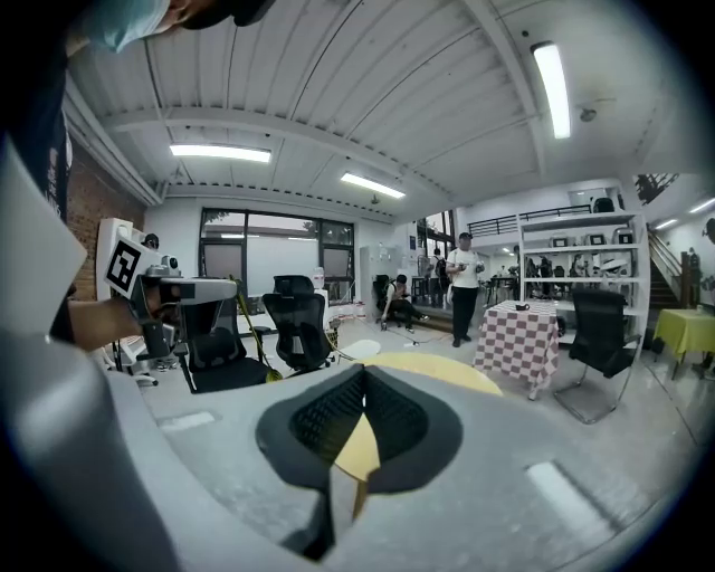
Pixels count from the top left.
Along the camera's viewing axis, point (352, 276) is 480 cm out.
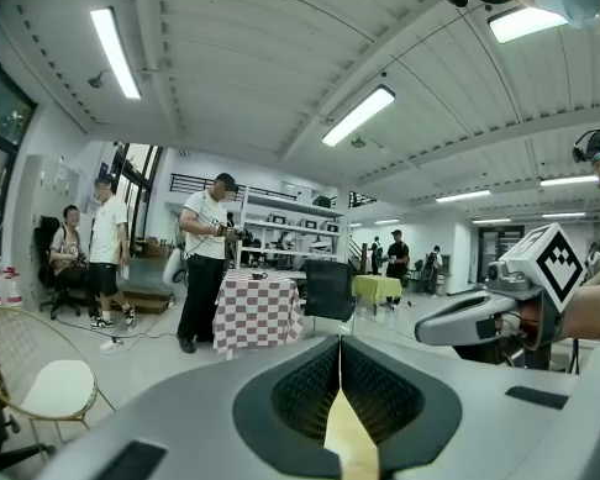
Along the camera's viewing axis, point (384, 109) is 203 cm out.
